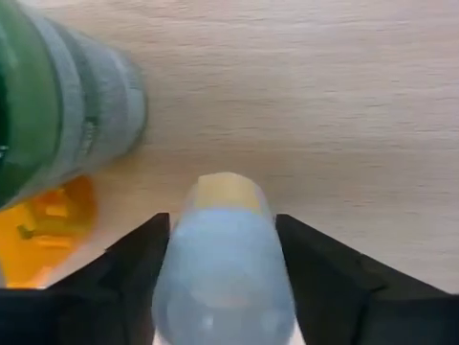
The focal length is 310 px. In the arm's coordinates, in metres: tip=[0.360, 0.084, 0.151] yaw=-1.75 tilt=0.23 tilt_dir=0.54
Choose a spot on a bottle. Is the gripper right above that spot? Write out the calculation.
Bottle: pixel (222, 303)
Where the gripper would land: (228, 229)
Offset right in the image ≈ 0.002 m
Offset up in the image ≈ -0.003 m
Image right, in the arm's axes = (cos(yaw), sin(yaw)) = (cos(-1.75), sin(-1.75)) = (-0.178, -0.984)
Image up, in the arm's axes = (-sin(yaw), cos(yaw)) = (0.984, -0.178)
Move = offset right × image right + offset up × image up = 0.002 × (-0.178, -0.984) + (-0.003) × (0.984, -0.178) = (-0.003, -0.001) m
Goal = tip + move = (0.360, 0.084) + (-0.003, -0.001) = (0.357, 0.083) m
Length of the move = √((-0.003)² + (-0.001)²) = 0.003 m
Lined up (within 0.02 m)? 0.003 < 0.02, so yes
